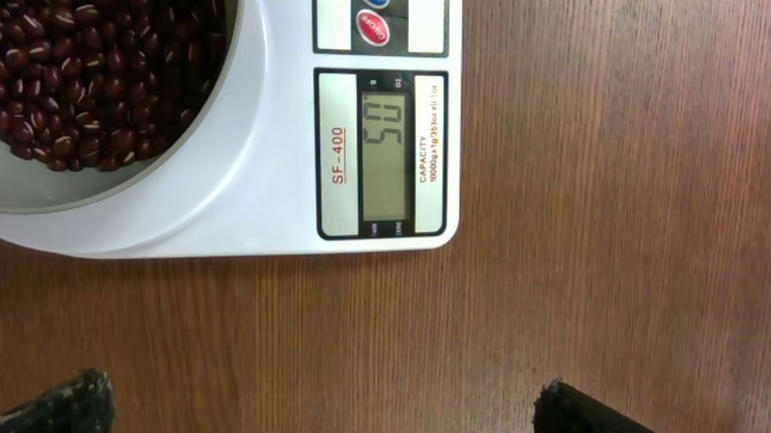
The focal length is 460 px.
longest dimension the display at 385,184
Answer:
5.2 centimetres
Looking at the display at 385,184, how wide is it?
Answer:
1.8 centimetres
